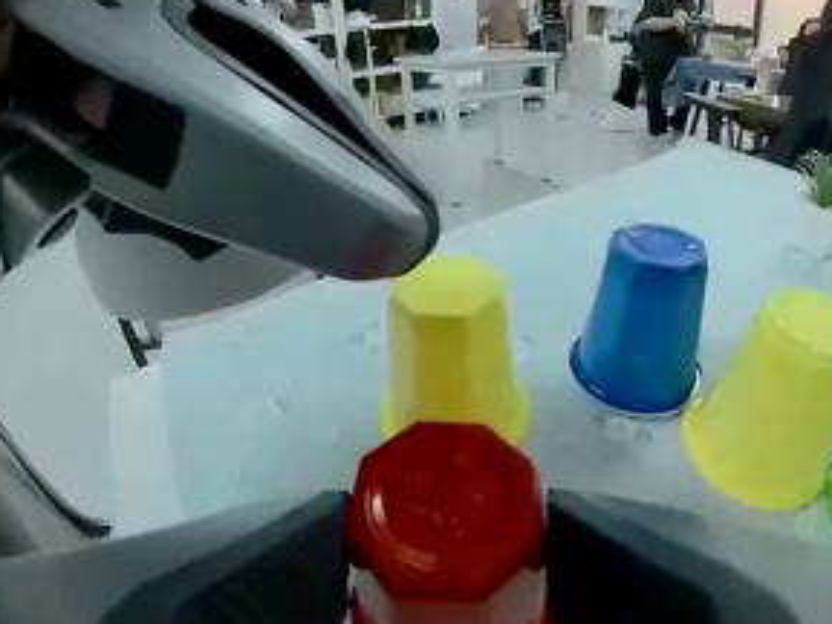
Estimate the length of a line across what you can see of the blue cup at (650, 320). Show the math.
Actual size: about 5.2 cm
Edge pixels: (590, 313), (699, 327)
Size in the image = sqrt((699 - 590)^2 + (327 - 313)^2) = 110 px
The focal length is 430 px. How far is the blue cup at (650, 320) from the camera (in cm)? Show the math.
Distance = focal length * actual size / size in the image = 430 * 5.2 / 110 = 20.3 cm
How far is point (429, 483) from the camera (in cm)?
9.8
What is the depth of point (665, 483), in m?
0.170
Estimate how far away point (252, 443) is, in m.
0.204
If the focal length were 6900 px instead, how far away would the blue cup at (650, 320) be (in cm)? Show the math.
Distance = focal length * actual size / size in the image = 6900 * 5.2 / 110 = 326.2 cm
